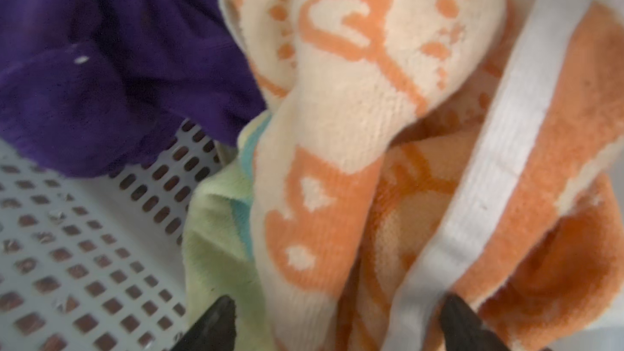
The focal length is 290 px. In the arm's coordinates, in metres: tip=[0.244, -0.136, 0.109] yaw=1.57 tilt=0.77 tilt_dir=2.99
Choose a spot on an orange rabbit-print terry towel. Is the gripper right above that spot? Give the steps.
Orange rabbit-print terry towel: pixel (539, 96)
Where the gripper would land: (332, 309)
Offset right in the image: about 0.044 m
Offset up in the image: about 0.052 m
Image right, in the arm's axes = (cos(yaw), sin(yaw)) = (cos(1.57), sin(1.57)) = (0.001, 1.000)
Image up, in the arm's axes = (-sin(yaw), cos(yaw)) = (-1.000, 0.001)
Move = offset right * image right + offset up * image up = 0.044 * (0.001, 1.000) + 0.052 * (-1.000, 0.001) = (-0.052, 0.044) m
Target = tip + move = (0.244, -0.136) + (-0.052, 0.044) = (0.192, -0.092) m
Length of the move = sqrt((-0.052)^2 + 0.044^2) = 0.068 m
Lined up (within 0.02 m)? 0.068 >= 0.02, so no
